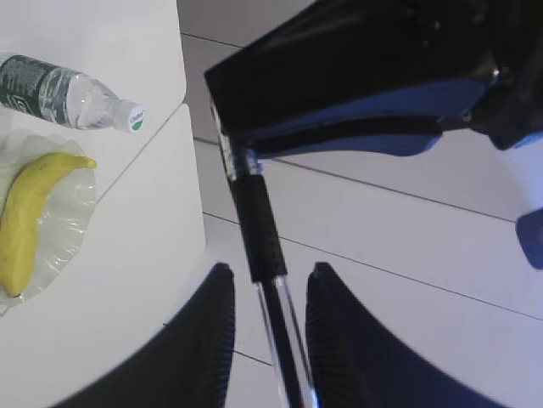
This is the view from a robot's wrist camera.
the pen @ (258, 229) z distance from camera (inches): 4
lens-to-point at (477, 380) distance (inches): 44
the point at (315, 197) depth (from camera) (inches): 63
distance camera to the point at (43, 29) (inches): 20
